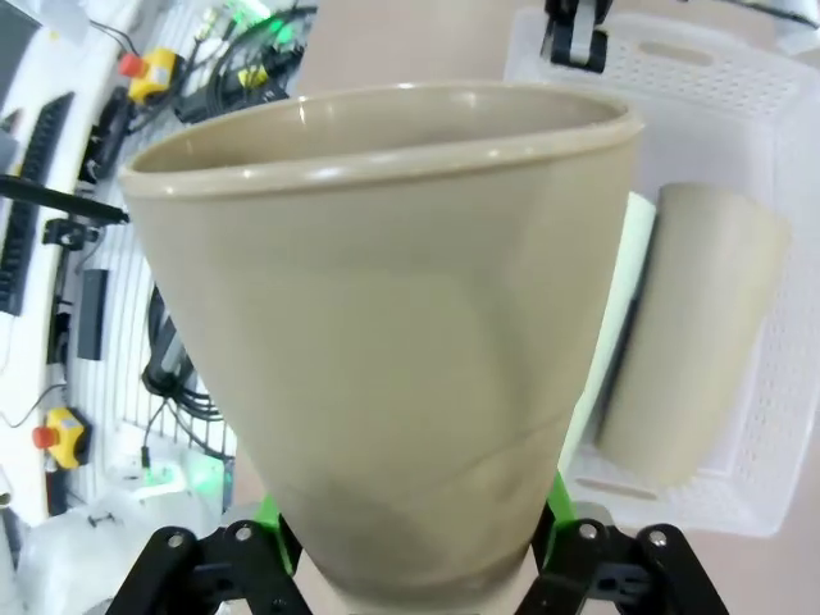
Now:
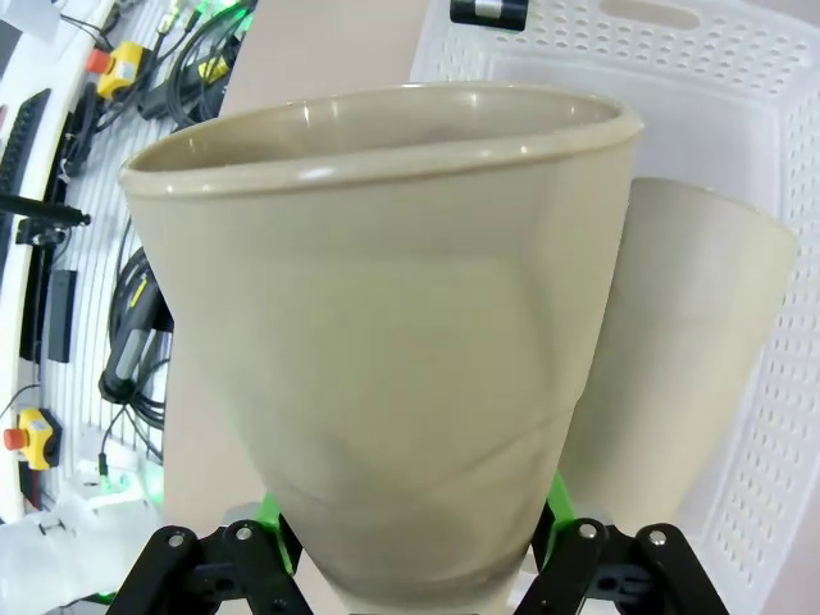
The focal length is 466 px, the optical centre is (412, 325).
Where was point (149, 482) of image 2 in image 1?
[192, 473]
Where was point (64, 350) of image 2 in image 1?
[95, 348]
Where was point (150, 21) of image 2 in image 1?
[177, 28]
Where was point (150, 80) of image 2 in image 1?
[186, 85]
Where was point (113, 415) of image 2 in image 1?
[152, 410]
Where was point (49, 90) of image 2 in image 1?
[73, 93]
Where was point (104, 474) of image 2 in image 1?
[146, 467]
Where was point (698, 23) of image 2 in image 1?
[712, 62]
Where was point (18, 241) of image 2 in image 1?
[45, 241]
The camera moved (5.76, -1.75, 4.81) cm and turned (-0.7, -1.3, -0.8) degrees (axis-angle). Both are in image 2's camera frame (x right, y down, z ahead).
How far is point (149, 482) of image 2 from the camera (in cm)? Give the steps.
Match in image 1: (192, 473)
Lens distortion: too large to triangulate
Estimated depth ≈ 51.5 cm
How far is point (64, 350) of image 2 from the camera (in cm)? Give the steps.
Match in image 1: (95, 348)
Lens distortion: too large to triangulate
Estimated depth ≈ 59.5 cm
